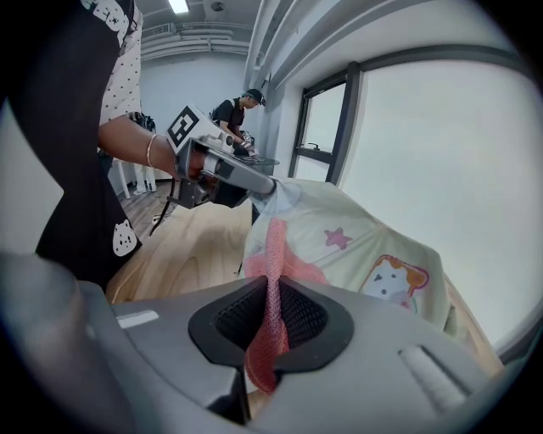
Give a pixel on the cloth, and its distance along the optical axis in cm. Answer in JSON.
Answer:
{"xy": [273, 280], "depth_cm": 10.1}

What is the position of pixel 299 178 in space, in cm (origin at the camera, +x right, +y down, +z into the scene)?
(37.7, -51.4, 177.5)

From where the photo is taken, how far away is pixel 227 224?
11.15 inches

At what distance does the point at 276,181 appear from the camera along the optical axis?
0.572 feet

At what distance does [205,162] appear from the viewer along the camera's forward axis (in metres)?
0.161

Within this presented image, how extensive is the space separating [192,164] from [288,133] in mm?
1813

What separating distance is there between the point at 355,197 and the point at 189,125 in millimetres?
1110

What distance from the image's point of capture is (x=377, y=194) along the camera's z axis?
2.387 ft

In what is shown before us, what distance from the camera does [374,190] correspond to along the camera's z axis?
2.470 ft

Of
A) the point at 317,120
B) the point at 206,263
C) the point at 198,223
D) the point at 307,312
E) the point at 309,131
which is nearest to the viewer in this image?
the point at 307,312

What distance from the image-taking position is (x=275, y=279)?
101 mm

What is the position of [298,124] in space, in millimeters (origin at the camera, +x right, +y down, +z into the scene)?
(342, -1255, 1546)

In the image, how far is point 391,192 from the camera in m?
0.627

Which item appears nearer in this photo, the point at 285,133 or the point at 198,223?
the point at 198,223

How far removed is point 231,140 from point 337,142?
1.064 meters

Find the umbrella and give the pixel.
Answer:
(365, 250)

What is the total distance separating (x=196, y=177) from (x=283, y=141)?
5.823ft

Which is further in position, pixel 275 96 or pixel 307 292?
pixel 275 96

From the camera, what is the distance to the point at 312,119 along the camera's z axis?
1353 mm
